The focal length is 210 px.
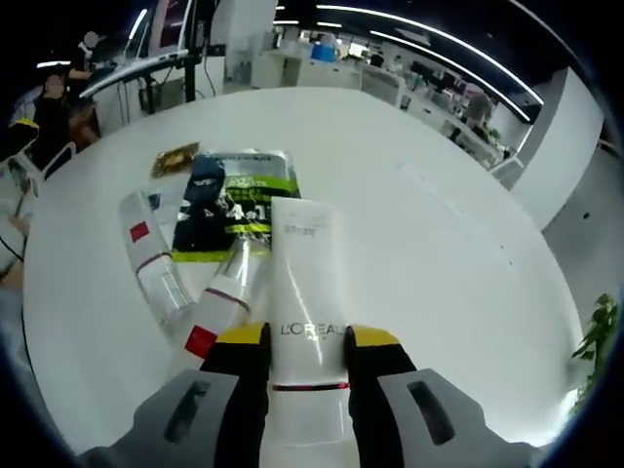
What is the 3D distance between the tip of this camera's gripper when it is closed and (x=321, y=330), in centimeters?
2.5

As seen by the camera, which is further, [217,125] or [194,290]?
[217,125]

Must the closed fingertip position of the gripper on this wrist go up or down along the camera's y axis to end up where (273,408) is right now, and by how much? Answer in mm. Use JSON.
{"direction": "down", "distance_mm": 39}

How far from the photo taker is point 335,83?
1.916 metres

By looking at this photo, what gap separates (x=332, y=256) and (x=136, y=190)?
0.738 feet

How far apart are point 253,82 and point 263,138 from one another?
11.770 feet

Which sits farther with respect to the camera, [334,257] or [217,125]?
[217,125]

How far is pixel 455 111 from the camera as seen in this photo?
2.615m

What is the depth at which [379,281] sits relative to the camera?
6.46 inches

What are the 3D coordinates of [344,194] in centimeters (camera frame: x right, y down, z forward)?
(4.1, -4.5, 22.6)

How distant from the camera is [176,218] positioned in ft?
0.524

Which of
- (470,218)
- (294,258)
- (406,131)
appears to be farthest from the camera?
(406,131)

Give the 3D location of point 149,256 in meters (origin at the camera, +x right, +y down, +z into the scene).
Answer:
(-0.128, 0.018, 0.131)

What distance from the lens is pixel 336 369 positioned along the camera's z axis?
8.9 centimetres

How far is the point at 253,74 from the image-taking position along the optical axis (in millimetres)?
2619

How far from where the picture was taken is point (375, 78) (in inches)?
52.75

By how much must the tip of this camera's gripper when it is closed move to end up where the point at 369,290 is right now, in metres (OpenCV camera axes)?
(0.037, -0.011, 0.029)

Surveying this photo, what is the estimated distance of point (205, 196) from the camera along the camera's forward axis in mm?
178

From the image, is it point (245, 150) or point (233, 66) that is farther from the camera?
point (233, 66)

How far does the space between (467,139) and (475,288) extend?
368.2 cm

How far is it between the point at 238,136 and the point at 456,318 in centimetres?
35.4

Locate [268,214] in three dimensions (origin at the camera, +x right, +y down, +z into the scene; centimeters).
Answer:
(-3.5, -1.8, 18.0)

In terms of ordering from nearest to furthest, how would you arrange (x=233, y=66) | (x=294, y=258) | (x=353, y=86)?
(x=294, y=258) < (x=353, y=86) < (x=233, y=66)

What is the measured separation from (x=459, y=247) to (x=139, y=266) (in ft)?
1.136

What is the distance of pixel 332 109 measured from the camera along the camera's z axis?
1.440 ft

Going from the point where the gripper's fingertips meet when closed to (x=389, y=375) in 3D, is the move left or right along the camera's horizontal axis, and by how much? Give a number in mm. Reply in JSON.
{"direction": "right", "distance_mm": 18}

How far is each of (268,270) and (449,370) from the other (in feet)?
0.590
